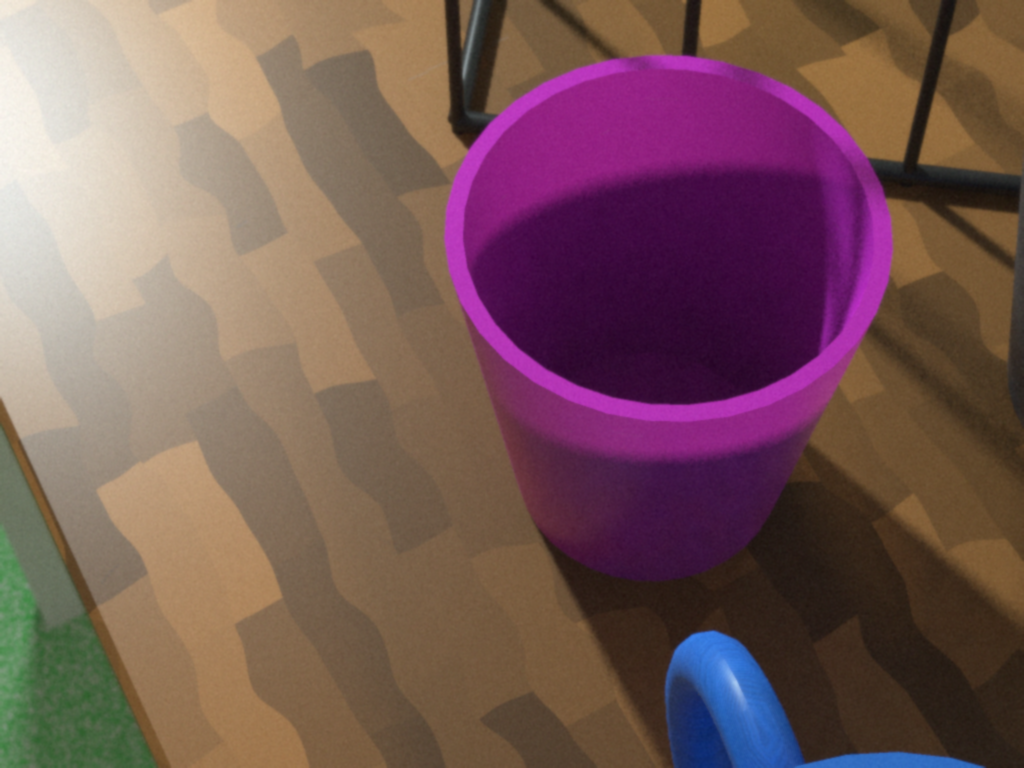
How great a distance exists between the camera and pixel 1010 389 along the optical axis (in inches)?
17.04

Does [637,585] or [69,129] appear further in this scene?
[69,129]

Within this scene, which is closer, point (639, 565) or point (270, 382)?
point (639, 565)

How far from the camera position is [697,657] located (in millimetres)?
327

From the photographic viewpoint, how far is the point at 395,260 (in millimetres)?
453

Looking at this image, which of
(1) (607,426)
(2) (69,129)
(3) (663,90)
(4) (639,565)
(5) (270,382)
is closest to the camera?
(1) (607,426)

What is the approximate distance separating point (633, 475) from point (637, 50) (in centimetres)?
14.7

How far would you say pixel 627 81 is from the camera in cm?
37.9

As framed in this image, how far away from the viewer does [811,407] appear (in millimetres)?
359

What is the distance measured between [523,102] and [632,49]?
11.3 centimetres

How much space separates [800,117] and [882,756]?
0.122 meters

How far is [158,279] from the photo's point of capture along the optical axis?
45.1cm

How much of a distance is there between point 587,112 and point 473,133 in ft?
0.296

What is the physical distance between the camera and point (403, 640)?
1.340 ft

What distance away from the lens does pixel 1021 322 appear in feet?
1.331

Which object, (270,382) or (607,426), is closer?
(607,426)

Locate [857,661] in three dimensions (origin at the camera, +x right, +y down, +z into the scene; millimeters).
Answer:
(64, 51, 405)

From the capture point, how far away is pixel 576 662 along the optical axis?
40.6 centimetres

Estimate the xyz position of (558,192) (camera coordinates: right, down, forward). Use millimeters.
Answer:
(8, -34, 393)

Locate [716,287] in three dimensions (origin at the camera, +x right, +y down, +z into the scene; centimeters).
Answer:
(3.9, -1.8, 41.6)

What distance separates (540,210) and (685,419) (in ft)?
0.220

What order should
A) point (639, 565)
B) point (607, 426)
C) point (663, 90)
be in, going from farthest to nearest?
point (639, 565) > point (663, 90) > point (607, 426)

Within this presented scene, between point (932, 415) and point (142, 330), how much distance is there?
0.523 ft
